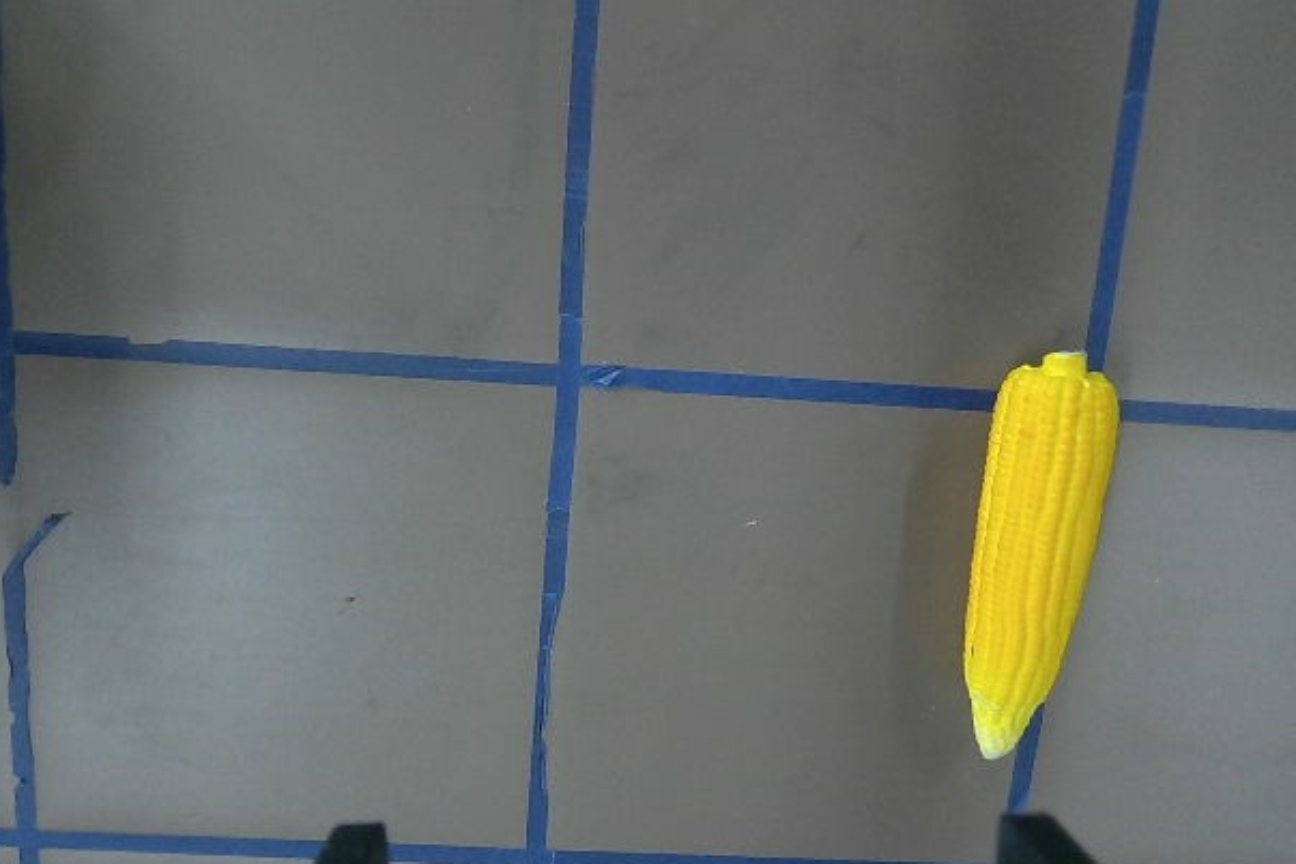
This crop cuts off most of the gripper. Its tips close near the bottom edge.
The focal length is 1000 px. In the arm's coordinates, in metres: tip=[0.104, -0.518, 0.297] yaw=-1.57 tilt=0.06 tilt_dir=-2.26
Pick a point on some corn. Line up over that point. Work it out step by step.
Corn: pixel (1054, 426)
Where the gripper would land: (611, 514)
Error right in the image ≈ 0.182 m
Error up in the image ≈ 0.039 m
Image right, in the arm's axes = (cos(yaw), sin(yaw)) = (cos(-1.57), sin(-1.57)) = (0.001, -1.000)
Image up, in the arm's axes = (-sin(yaw), cos(yaw)) = (1.000, 0.001)
Move = error right × image right + error up × image up = 0.182 × (0.001, -1.000) + 0.039 × (1.000, 0.001) = (0.039, -0.182) m
New position = tip + move = (0.104, -0.518) + (0.039, -0.182) = (0.143, -0.700) m
Distance to move = √(0.039² + (-0.182)²) = 0.186 m
Lined up before the move (within 0.02 m)? 0.186 ≥ 0.02, so no
